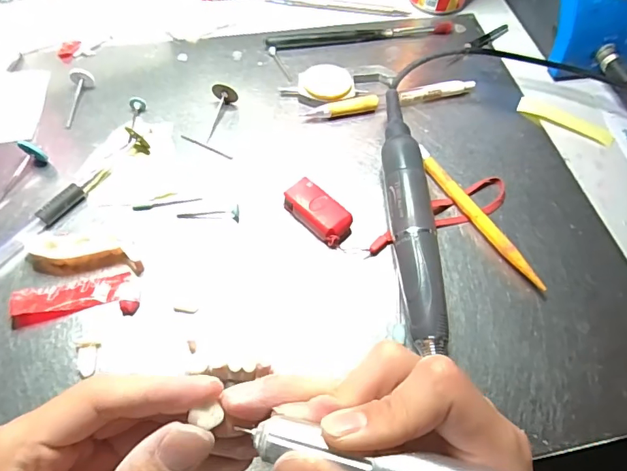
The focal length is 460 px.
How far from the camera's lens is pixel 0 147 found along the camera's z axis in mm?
313

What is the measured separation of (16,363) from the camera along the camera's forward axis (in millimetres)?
241

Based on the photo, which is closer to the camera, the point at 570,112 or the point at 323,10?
the point at 570,112

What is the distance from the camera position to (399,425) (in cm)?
14.3

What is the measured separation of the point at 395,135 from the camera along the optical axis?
1.019 feet

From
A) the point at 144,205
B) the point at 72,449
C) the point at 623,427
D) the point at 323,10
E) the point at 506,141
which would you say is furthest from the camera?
the point at 323,10

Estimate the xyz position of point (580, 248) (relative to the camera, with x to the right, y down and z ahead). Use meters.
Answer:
(0.175, 0.009, 0.300)

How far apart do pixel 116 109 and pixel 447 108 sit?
0.840 feet

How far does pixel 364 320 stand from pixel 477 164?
0.495 feet

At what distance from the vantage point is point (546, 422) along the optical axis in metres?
0.242

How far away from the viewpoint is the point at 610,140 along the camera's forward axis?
1.180 ft

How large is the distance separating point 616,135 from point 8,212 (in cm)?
44.3

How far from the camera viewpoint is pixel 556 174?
335 millimetres

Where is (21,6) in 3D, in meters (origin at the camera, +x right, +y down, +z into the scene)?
(-0.243, -0.191, 0.381)

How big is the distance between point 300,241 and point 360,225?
0.136ft

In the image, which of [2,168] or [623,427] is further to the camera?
[2,168]

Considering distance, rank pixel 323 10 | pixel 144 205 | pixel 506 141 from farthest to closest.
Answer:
pixel 323 10 > pixel 506 141 > pixel 144 205

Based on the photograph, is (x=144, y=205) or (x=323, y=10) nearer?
(x=144, y=205)

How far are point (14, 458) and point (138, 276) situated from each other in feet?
0.414

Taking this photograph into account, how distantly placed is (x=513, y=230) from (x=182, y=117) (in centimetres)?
24.9

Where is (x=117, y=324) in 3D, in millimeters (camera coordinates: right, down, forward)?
(-109, 49, 254)

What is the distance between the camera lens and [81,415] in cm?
16.1

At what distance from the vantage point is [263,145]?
1.098ft
